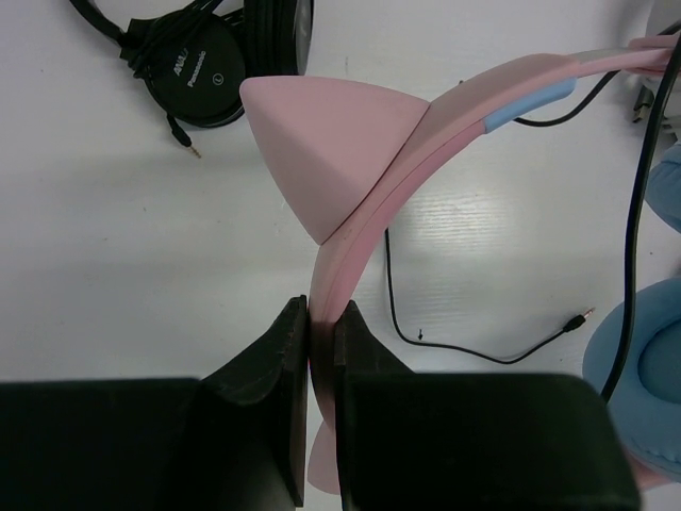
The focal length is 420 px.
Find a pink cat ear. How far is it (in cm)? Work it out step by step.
Location: (330, 135)
Endpoints: (248, 80), (379, 178)
Size in pixels = √((379 − 248)² + (178 − 80)²) = 164 px
True size ≈ 4.4 cm
Distance from the camera = focal length × true size / size in pixels = 420 × 4.4 / 164 = 11.3 cm
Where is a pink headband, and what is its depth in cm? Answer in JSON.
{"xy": [348, 148], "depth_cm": 10.5}
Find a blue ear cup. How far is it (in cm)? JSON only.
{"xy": [644, 405], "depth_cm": 15.2}
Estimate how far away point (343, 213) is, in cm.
10.9
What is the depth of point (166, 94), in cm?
25.6
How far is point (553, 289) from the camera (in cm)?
36.6
